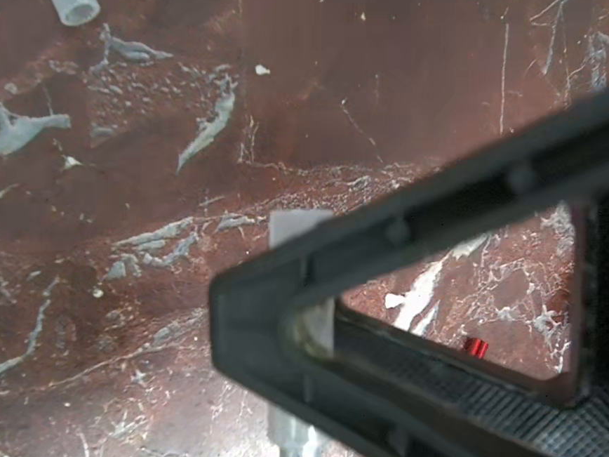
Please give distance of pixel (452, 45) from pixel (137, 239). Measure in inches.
6.1
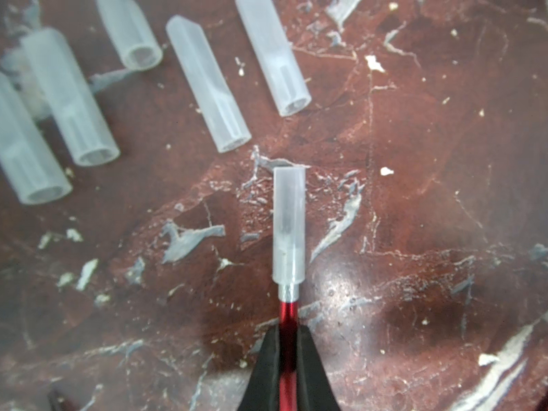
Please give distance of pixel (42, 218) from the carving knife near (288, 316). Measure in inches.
3.8
